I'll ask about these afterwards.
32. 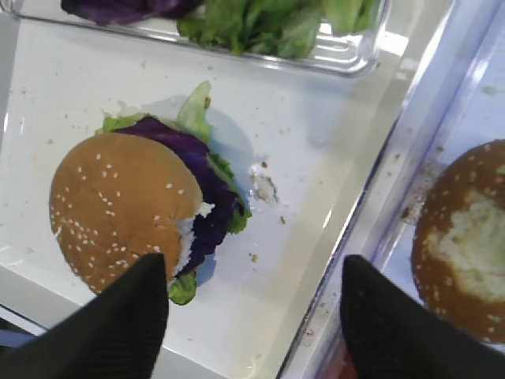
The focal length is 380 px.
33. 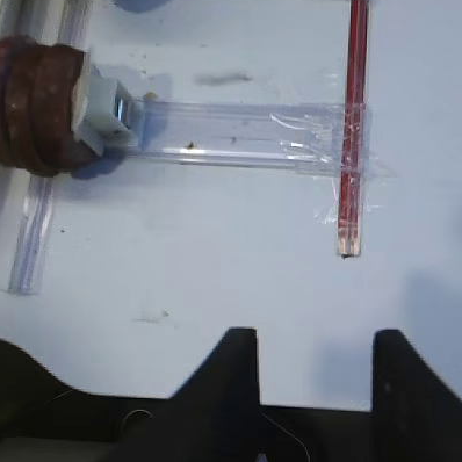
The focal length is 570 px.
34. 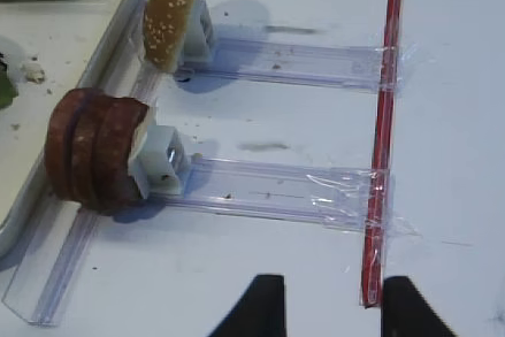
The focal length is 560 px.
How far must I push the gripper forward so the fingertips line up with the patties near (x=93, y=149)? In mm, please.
173
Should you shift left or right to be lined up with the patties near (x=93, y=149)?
left
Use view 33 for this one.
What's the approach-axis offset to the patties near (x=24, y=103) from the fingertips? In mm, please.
159
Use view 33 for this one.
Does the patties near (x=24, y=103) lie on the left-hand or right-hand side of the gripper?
left
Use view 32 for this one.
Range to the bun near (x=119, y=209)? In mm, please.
181
